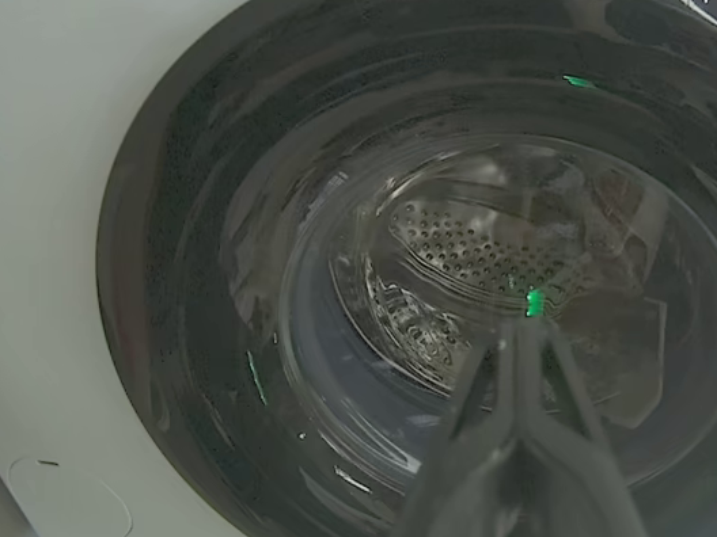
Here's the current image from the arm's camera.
**Question:** How much distance separates the camera from the spot at (535, 266)? Tell me briefly.
**Answer:** From the lens, the spot at (535, 266) is about 45.3 centimetres away.

**Question:** So how far away from us is the spot at (91, 513) in this picture? Tell me briefly.
**Answer:** The spot at (91, 513) lies at roughly 64.1 centimetres from the camera.

**Question:** The spot at (253, 381) is how far from the camera? Tell me briefly.
**Answer:** Relative to the camera, the spot at (253, 381) sits at a depth of 48.7 centimetres.

**Question:** Estimate the camera's range to the spot at (702, 6). Tell me briefly.
**Answer:** The spot at (702, 6) lies at roughly 28.9 centimetres from the camera.

**Question:** camera distance: the spot at (211, 457) less than the spot at (314, 125)? (yes/no)
**Answer:** No.

